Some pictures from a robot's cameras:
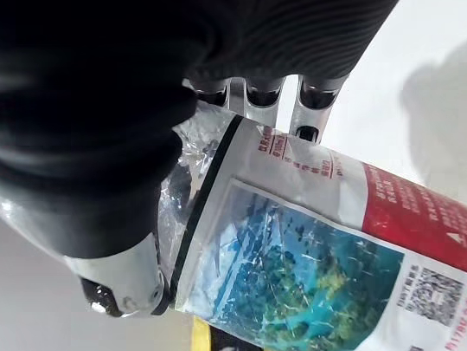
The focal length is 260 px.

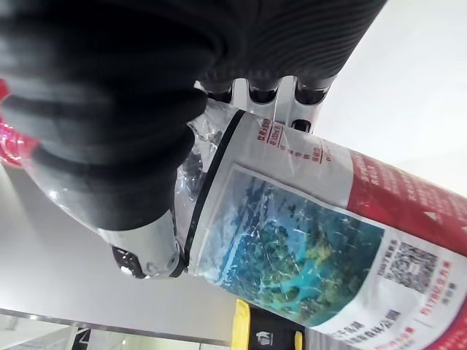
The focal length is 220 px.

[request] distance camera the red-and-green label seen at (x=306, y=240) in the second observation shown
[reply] About 8.0 centimetres from the camera.
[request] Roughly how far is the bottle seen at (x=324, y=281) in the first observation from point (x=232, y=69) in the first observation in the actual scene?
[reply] Best guess: 6.7 centimetres.
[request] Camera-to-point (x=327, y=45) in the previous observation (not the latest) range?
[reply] Point (x=327, y=45) in the previous observation (not the latest) sits about 7.1 centimetres away.
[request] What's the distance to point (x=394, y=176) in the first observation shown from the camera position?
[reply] 9.8 centimetres from the camera.
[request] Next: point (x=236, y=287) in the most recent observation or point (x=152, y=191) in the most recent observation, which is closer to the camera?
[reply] Point (x=152, y=191) in the most recent observation is the nearer one.
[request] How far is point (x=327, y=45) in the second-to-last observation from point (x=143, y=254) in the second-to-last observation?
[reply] Roughly 7.2 centimetres in a straight line.
